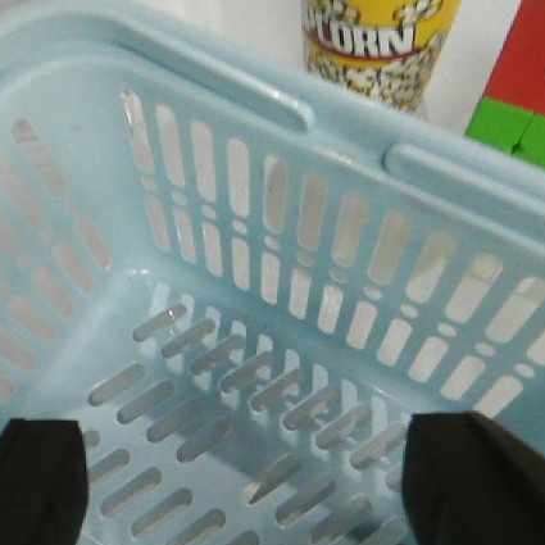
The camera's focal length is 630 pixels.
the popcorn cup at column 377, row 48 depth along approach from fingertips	30.6 centimeters
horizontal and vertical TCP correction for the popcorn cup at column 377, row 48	8.1 centimeters right / 7.5 centimeters up
